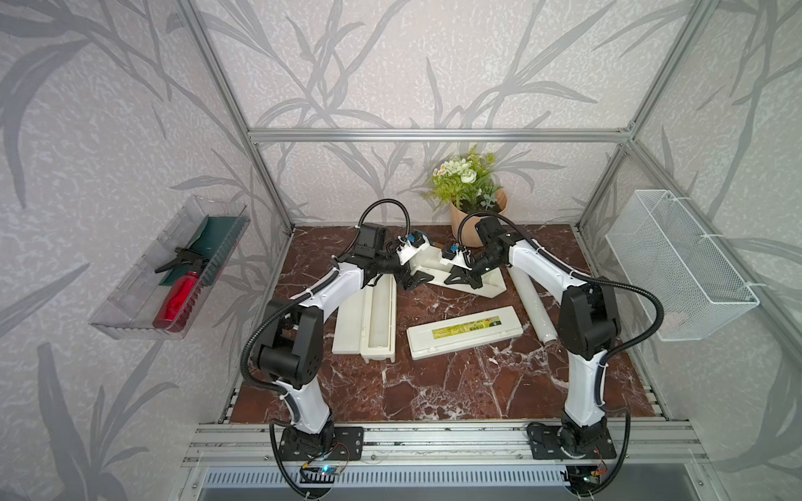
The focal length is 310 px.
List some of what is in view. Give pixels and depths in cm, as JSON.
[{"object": "right cream dispenser lid", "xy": [478, 329], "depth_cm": 91.5}, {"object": "green artificial plant", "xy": [470, 180], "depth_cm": 93.8}, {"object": "green folded cloth", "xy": [228, 229], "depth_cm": 71.4}]
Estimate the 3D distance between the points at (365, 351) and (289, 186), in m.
0.676
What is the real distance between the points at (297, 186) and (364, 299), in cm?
51.6
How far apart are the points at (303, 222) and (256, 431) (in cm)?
75.0
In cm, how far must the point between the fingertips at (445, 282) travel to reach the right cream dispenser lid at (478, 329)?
17.5
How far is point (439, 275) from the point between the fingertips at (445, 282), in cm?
4.3
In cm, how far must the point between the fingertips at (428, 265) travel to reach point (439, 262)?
8.4
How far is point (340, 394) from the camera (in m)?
0.829
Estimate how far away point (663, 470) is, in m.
0.721
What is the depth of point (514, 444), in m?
0.762
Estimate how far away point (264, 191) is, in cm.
109.7
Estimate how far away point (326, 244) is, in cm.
118.0
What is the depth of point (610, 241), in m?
0.907
